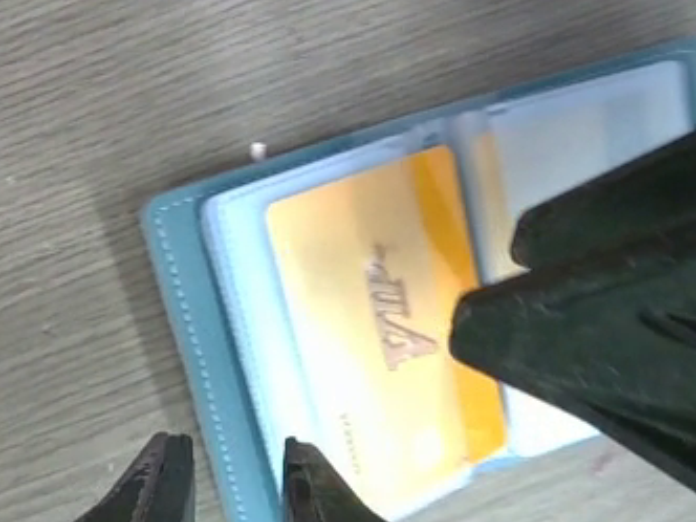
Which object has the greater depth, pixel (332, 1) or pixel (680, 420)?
pixel (332, 1)

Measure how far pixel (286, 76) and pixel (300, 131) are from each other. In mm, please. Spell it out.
fourteen millimetres

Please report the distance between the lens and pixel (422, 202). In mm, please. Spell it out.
two hundred seven millimetres

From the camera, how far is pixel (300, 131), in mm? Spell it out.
two hundred thirteen millimetres

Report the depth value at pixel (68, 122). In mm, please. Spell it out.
one hundred ninety-seven millimetres

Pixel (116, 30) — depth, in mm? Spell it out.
one hundred ninety-seven millimetres

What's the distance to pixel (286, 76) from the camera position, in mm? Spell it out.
two hundred ten millimetres

